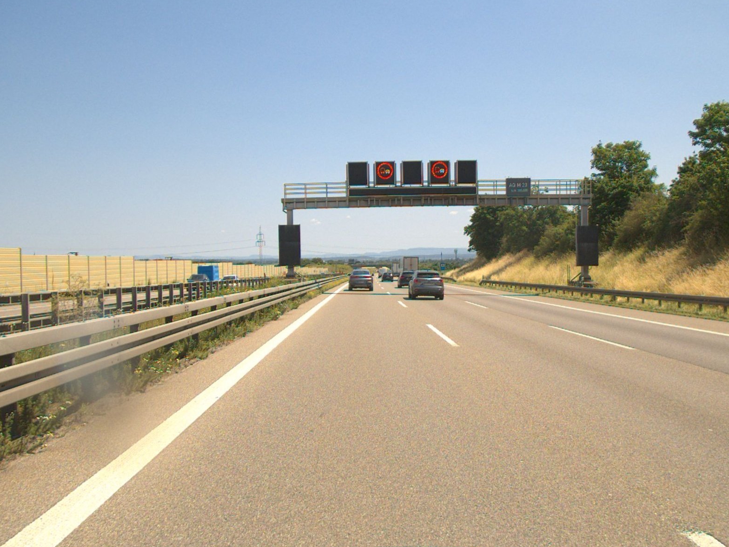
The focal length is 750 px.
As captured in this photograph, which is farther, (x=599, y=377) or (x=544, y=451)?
(x=599, y=377)

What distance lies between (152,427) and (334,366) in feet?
16.5

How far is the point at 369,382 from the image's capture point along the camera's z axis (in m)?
10.3

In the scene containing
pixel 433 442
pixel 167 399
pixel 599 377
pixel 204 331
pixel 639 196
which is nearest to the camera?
pixel 433 442

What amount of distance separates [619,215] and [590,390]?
5829 centimetres

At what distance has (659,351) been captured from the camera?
47.5ft

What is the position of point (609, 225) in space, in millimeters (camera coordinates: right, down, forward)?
(21227, -3919, 64617)

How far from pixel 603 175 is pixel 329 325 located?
6206 centimetres

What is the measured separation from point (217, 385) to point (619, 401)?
5.03 meters

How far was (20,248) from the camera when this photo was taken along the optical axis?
61.5m

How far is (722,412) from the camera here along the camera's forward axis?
26.9 feet

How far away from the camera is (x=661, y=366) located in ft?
40.0

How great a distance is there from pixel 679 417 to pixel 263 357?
7312 millimetres

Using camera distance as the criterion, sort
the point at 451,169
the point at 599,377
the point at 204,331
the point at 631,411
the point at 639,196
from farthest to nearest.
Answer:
the point at 639,196, the point at 451,169, the point at 204,331, the point at 599,377, the point at 631,411

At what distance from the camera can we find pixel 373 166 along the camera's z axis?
171ft

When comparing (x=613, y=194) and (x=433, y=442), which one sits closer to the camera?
(x=433, y=442)

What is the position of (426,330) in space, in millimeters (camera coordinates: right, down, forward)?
(1582, 1398, 19281)

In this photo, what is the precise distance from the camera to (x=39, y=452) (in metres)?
6.29

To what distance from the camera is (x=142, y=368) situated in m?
10.9

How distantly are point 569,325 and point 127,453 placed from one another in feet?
56.6

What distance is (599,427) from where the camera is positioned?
290 inches

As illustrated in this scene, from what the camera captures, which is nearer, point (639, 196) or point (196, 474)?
point (196, 474)

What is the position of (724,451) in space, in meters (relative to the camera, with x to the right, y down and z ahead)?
(3.10, 1.46, 6.43)
